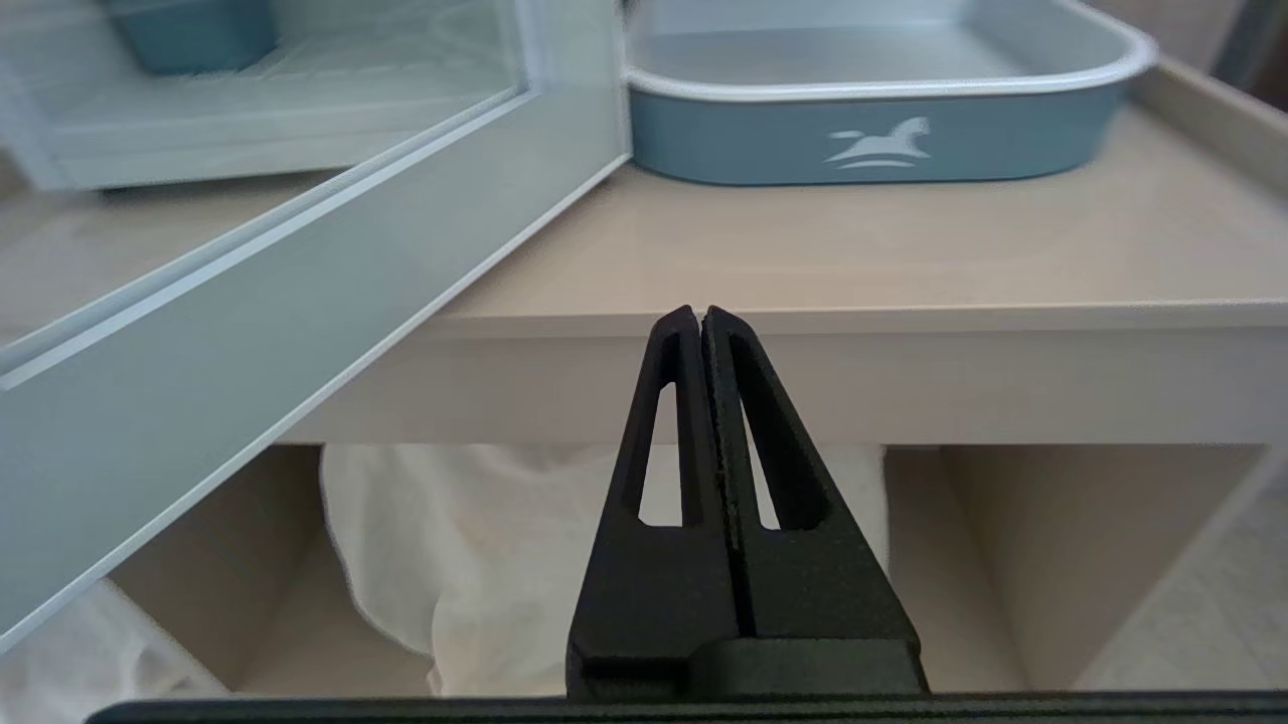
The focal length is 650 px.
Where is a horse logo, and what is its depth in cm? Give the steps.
Pixel: (876, 141)
Edges: (828, 158), (914, 142)
Size in the image = √((914 - 828)² + (158 - 142)²) = 87 px
True size ≈ 4.9 cm
Depth = focal length · true size / size in the image = 650 · 4.9 / 87 = 36.6 cm
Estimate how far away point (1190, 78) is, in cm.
41.8
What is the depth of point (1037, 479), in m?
0.610
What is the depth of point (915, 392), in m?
0.339
